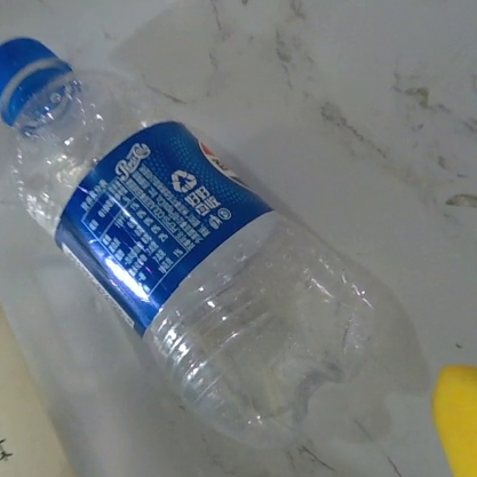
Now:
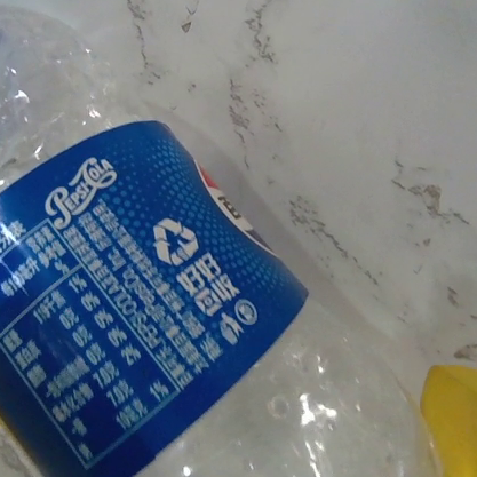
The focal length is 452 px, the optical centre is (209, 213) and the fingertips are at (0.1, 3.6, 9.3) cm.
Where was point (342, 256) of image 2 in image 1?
[360, 140]
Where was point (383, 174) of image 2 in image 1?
[386, 83]
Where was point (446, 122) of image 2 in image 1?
[430, 44]
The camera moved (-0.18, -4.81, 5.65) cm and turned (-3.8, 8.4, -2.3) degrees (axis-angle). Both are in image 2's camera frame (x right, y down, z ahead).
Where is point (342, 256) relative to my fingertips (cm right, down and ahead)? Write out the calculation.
In image 1: (360, 140)
Lens distortion: small
Corrected for the turn = (360, 140) rotated by (3.8, -8.4, 2.3) degrees = (294, 117)
Disparity in y = 117 − 256 = -139 px
Pixels from centre = 117 − 213 = -96 px
Depth = (focal length × move down − pixels from centre × move ahead) ÷ disparity = (452 × (-4.81) − (-96) × 5.65) ÷ (-139) = (-2174.12 − (-542.4)) ÷ (-139) = -1631.72 ÷ (-139) = 11.7 cm
Right of the camera = (x − centre x) × depth ÷ focal length = (342 − 209) × 11.7 ÷ 452 = 3.4 cm
Down from the camera = (y − centre y) × depth ÷ focal length = (256 − 213) × 11.7 ÷ 452 = 1.1 cm
Offset = (right, down, depth) − fingertips = (3.4, 1.1, 11.7) − (0.1, 3.6, 9.3) = (3.3, -2.5, 2.4) cm
Between the fingers? no
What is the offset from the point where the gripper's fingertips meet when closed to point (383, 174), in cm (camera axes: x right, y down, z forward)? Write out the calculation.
In image 1: (386, 83)
Lens distortion: small
Corrected for the turn = (386, 83) rotated by (3.8, -8.4, 2.3) degrees = (321, 62)
Disparity in y = 62 − 174 = -112 px
Pixels from centre = 62 − 213 = -151 px
Depth = (focal length × move down − pixels from centre × move ahead) ÷ disparity = (452 × (-4.81) − (-151) × 5.65) ÷ (-112) = (-2174.12 − (-853.15)) ÷ (-112) = -1320.97 ÷ (-112) = 11.8 cm
Right of the camera = (x − centre x) × depth ÷ focal length = (383 − 209) × 11.8 ÷ 452 = 4.5 cm
Down from the camera = (y − centre y) × depth ÷ focal length = (174 − 213) × 11.8 ÷ 452 = -1.0 cm
Offset = (right, down, depth) − fingertips = (4.5, -1.0, 11.8) − (0.1, 3.6, 9.3) = (4.4, -4.6, 2.5) cm
Between the fingers? no
